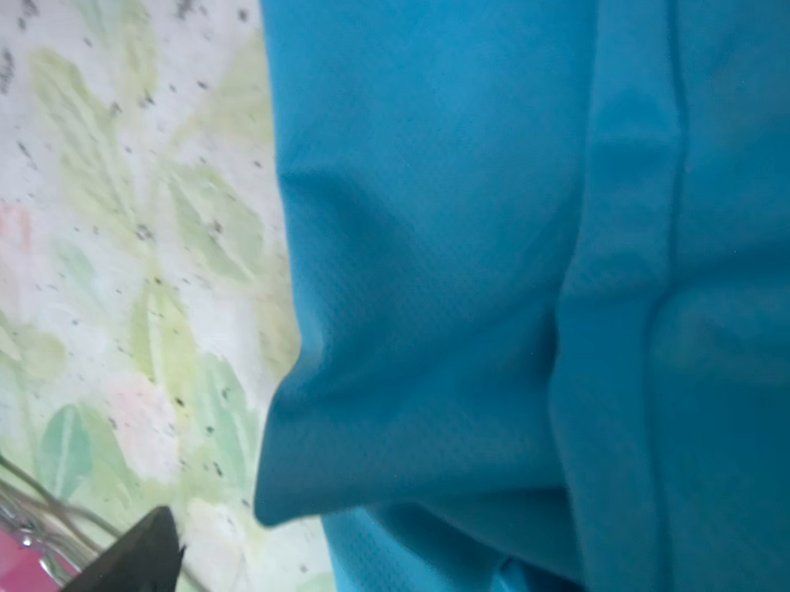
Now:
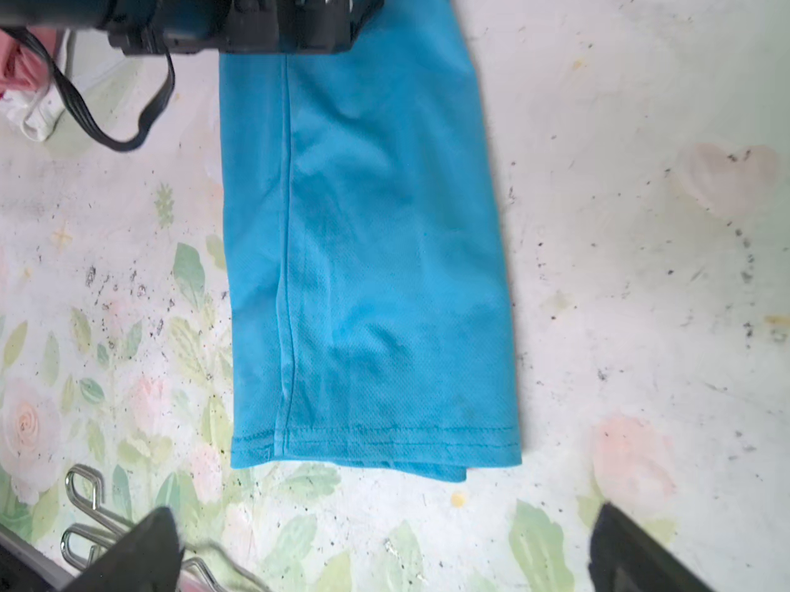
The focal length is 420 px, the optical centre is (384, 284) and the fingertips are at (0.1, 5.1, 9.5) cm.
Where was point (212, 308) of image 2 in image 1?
[148, 44]
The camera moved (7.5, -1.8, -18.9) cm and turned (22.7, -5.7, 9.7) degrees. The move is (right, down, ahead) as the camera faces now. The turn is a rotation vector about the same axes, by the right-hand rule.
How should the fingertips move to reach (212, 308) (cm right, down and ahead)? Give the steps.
Same point in image 1: (148, 44)
Lens distortion: small, but non-square pixels can throw off triangulation
Estimated depth ≈ 31.7 cm
Right of the camera = (x - centre x) · depth / focal length = (212 - 384) · 31.7 / 420 = -13.0 cm
Down from the camera = (y - centre y) · depth / focal length = (308 - 284) · 31.7 / 420 = 1.8 cm
Offset = (right, down, depth) - fingertips = (-13.0, 1.8, 31.7) - (0.1, 5.1, 9.5) = (-13.1, -3.3, 22.2) cm
Between the fingers? no
